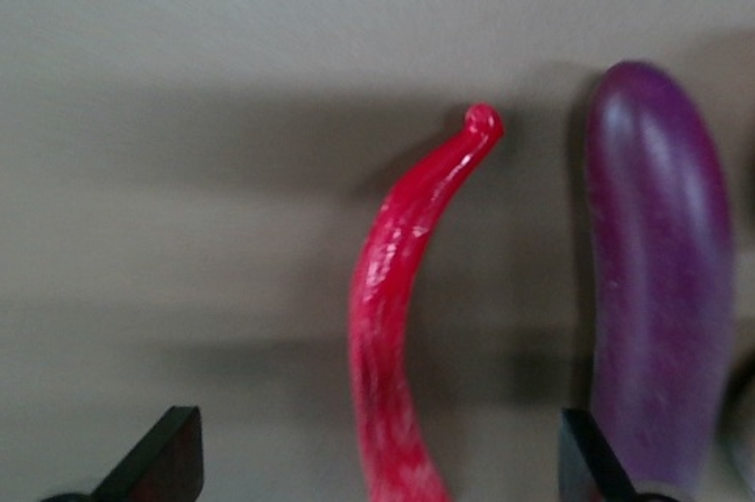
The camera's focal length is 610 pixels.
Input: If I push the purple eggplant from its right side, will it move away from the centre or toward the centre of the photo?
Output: toward the centre
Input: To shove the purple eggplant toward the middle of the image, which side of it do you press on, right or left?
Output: right
